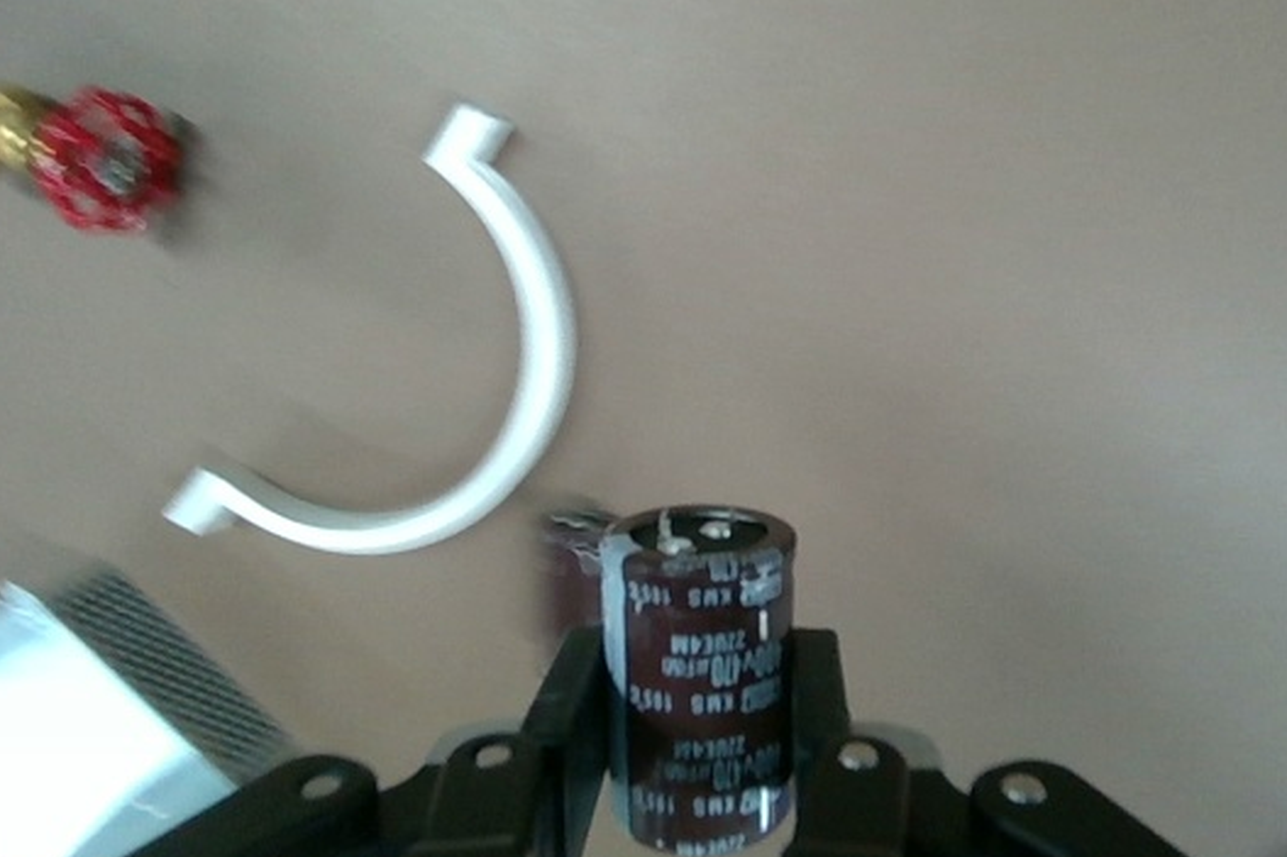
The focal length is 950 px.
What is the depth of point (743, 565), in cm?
13.6
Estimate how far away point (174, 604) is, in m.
0.391
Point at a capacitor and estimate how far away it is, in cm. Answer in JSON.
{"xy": [697, 672], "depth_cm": 13.6}
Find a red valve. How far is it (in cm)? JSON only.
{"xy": [103, 159], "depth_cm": 32.6}
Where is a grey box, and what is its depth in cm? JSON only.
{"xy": [79, 736], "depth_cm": 35.9}
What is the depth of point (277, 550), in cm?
38.5
